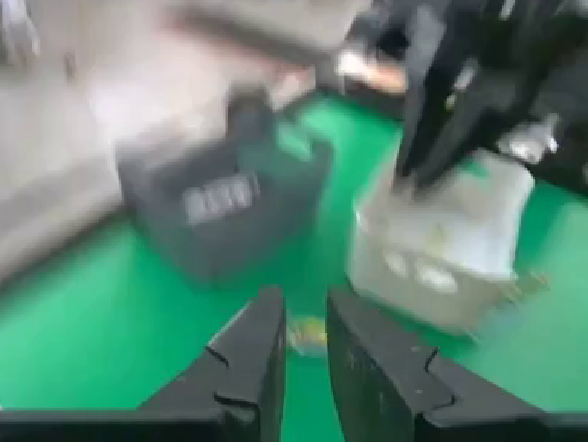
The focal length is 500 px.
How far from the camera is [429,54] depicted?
1.022 ft

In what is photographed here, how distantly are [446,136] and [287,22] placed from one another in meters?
3.574

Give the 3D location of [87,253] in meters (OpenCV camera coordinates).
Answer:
(-0.203, 0.032, 0.473)

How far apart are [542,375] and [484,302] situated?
82mm

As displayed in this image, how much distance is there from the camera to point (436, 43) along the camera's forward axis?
1.001 feet

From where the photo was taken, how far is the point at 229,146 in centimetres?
58.6

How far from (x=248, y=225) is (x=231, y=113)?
0.560ft

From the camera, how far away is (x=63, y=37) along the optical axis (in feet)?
9.842

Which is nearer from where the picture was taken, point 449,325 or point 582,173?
point 449,325

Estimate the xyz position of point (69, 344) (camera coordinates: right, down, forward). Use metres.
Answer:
(-0.184, 0.101, 0.392)

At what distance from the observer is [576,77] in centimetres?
26.7

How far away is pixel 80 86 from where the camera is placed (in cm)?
254.5

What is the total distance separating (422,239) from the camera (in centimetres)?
54.5

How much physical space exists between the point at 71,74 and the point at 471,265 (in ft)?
8.797

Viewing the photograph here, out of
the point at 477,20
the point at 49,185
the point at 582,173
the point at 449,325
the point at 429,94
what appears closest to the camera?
the point at 477,20

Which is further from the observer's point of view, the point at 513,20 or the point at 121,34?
the point at 121,34

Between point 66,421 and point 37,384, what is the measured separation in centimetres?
38.9

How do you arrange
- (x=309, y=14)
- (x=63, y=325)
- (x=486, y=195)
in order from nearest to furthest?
(x=63, y=325) → (x=486, y=195) → (x=309, y=14)

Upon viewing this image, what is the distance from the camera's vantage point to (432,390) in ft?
0.209

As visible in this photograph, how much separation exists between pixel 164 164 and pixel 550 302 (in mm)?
415

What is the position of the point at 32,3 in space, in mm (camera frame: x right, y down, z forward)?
(-1850, -1535, 3364)

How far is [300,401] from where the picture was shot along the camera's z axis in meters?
0.381

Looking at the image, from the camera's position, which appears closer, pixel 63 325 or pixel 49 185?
pixel 63 325
